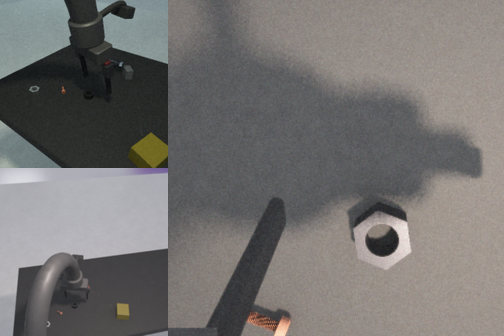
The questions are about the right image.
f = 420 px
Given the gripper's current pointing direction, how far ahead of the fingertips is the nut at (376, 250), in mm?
20mm more.
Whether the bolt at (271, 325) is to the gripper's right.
no
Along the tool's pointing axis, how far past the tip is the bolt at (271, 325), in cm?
Around 1.1cm to go.
